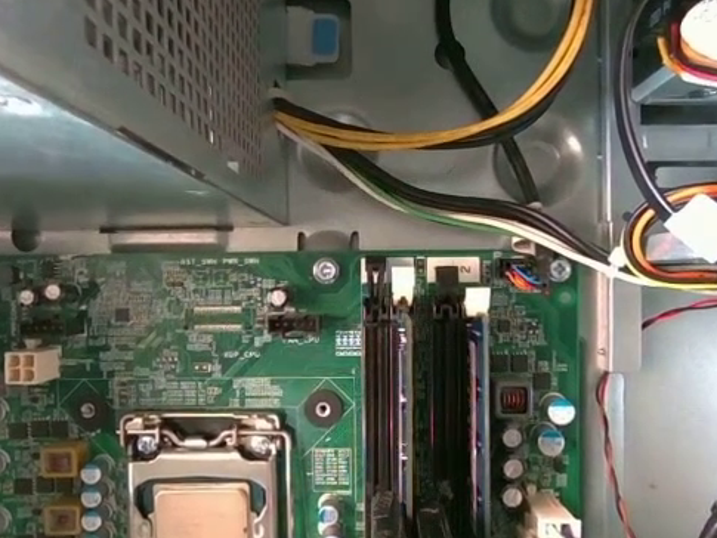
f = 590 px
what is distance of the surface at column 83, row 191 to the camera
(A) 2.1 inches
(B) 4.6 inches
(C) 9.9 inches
(B) 4.6 inches

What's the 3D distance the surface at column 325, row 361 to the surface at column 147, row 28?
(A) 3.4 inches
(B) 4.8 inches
(B) 4.8 inches

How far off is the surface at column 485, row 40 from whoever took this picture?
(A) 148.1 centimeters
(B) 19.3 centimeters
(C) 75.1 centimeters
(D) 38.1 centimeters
(B) 19.3 centimeters

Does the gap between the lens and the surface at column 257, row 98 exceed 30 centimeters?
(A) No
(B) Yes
(A) No

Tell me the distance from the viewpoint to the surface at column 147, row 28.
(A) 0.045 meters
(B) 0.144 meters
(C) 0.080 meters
(C) 0.080 meters

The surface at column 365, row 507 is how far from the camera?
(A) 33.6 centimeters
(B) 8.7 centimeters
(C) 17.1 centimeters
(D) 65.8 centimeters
(C) 17.1 centimeters

